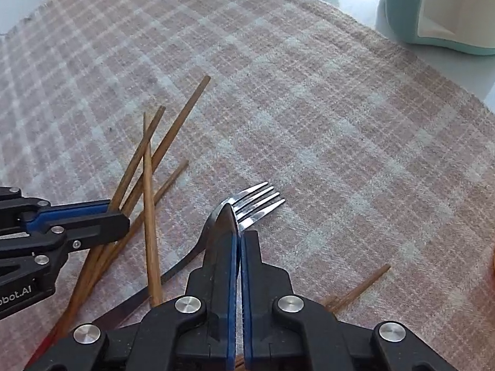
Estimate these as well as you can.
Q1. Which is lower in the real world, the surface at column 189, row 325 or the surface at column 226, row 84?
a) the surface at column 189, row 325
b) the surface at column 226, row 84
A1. b

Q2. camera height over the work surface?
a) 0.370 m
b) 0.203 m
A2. b

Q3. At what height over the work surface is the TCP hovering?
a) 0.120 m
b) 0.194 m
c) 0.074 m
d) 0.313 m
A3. c

